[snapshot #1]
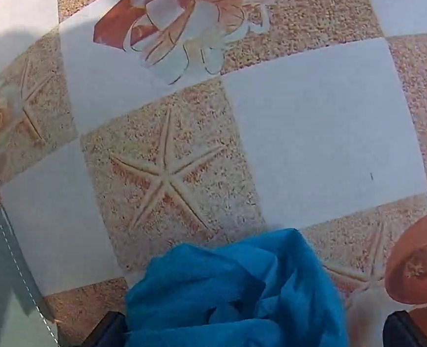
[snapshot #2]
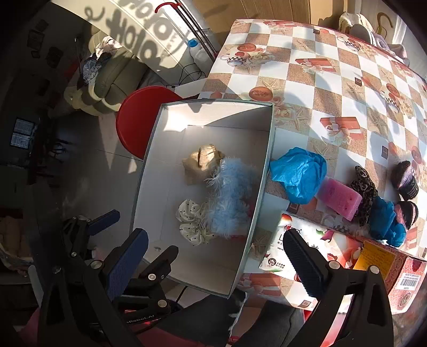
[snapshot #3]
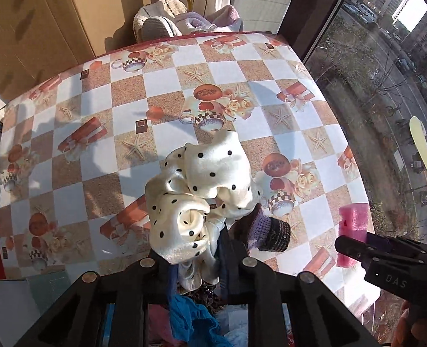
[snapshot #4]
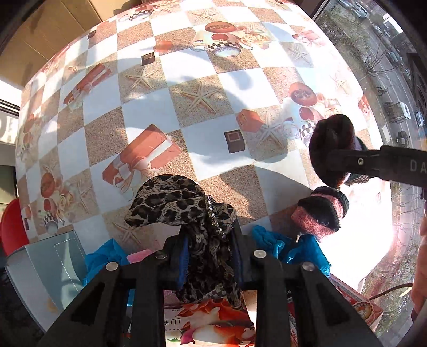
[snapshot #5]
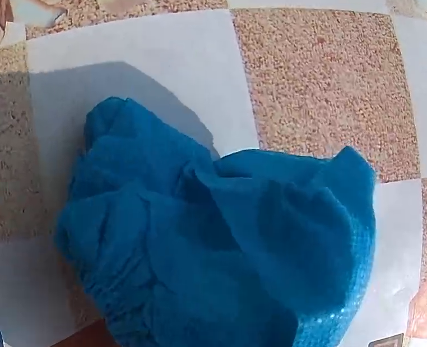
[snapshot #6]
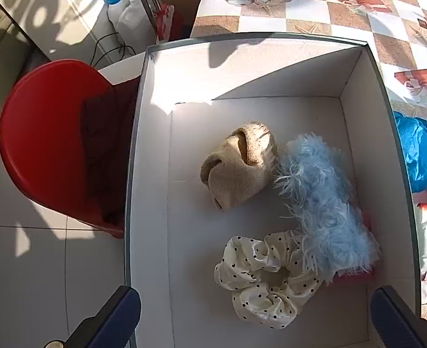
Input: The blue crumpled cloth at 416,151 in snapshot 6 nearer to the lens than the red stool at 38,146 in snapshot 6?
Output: yes
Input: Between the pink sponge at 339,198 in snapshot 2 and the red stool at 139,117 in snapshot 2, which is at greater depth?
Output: the red stool
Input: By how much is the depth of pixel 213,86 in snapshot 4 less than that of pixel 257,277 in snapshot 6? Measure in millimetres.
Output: 34mm
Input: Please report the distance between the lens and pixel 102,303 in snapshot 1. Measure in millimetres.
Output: ~116mm
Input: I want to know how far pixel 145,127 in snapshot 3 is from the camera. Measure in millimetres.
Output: ~289mm
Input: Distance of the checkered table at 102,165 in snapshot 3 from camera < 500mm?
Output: yes
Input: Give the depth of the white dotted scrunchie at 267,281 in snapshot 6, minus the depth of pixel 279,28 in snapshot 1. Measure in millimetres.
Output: 122mm
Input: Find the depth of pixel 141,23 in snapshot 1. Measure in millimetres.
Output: ~104mm
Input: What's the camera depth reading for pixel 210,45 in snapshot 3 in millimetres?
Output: ~359mm
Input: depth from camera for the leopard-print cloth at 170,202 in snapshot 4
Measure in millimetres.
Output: ~92mm
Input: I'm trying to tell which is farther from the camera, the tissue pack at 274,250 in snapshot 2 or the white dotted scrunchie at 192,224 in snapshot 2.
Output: the white dotted scrunchie
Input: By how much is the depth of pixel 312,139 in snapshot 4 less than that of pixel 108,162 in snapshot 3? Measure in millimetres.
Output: 139mm
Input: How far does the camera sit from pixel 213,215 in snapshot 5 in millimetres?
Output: ~79mm
